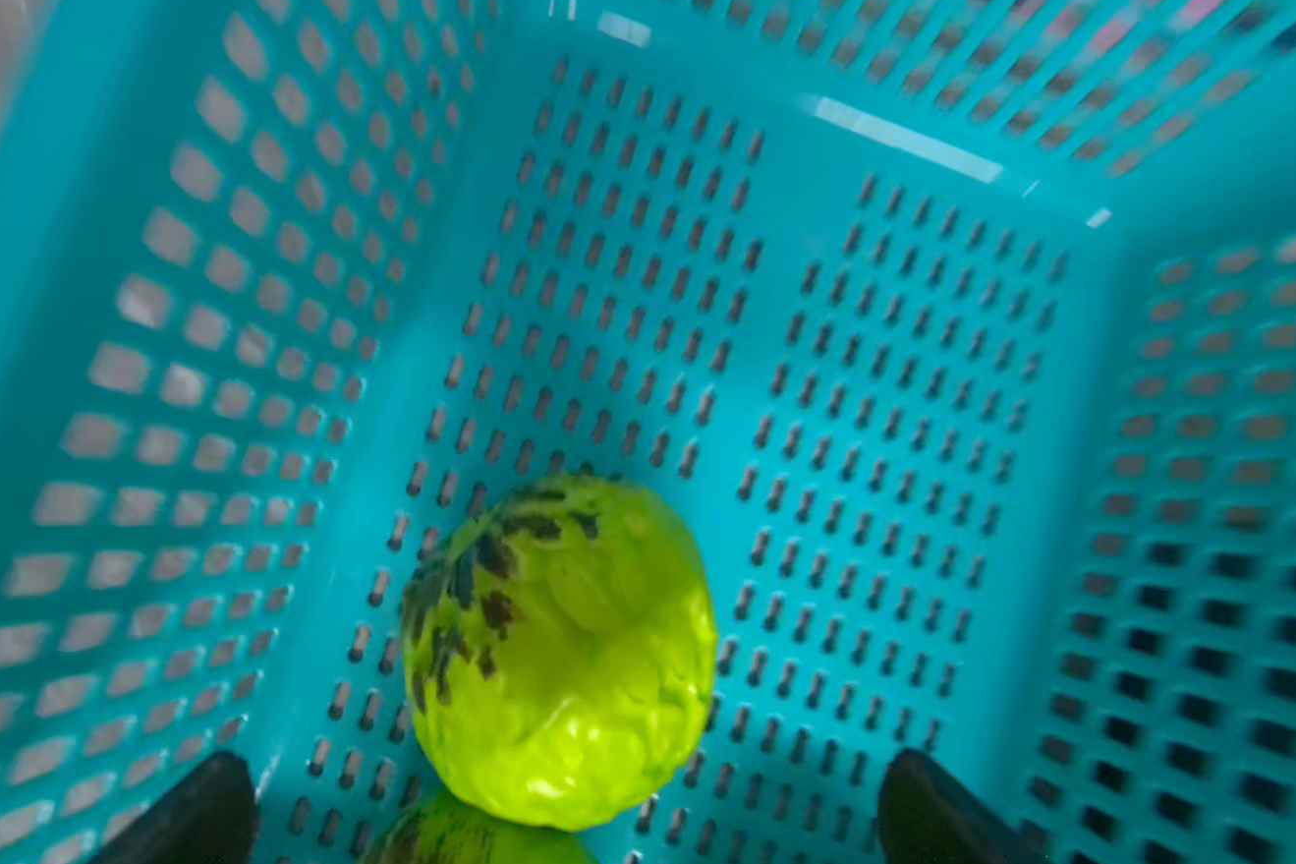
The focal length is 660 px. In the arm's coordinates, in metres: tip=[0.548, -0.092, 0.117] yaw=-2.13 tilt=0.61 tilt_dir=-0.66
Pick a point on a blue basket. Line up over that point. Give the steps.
Blue basket: at (954, 192)
Going straight down, the gripper lands at: (570, 733)
Offset right in the picture ≈ 0.118 m
Offset up in the picture ≈ 0.125 m
Picture right, in the arm's axes = (cos(yaw), sin(yaw)) = (cos(-2.13), sin(-2.13)) = (-0.531, -0.848)
Picture up, in the arm's axes = (-sin(yaw), cos(yaw)) = (0.848, -0.531)
Move = offset right × picture right + offset up × picture up = 0.118 × (-0.531, -0.848) + 0.125 × (0.848, -0.531) = (0.043, -0.166) m
Target = tip + move = (0.548, -0.092) + (0.043, -0.166) = (0.591, -0.258) m
Length of the move = √(0.043² + (-0.166)²) = 0.171 m
Lined up before moving (within 0.02 m)? 0.171 ≥ 0.02, so no
